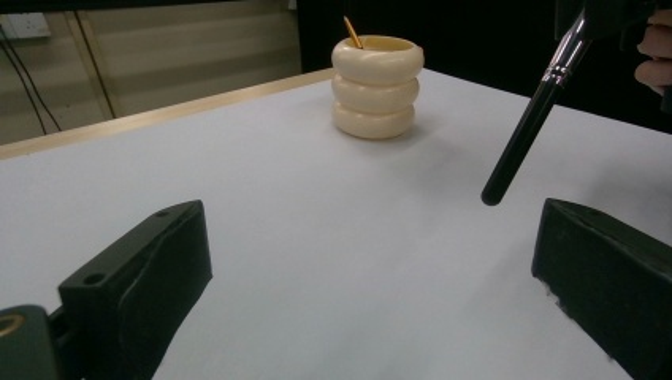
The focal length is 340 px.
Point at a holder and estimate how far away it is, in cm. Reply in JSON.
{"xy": [376, 87], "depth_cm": 36.7}
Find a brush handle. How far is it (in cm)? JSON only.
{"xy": [528, 119], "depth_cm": 18.6}
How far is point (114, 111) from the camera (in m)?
1.38
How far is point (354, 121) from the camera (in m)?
0.39
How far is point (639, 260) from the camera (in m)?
0.06
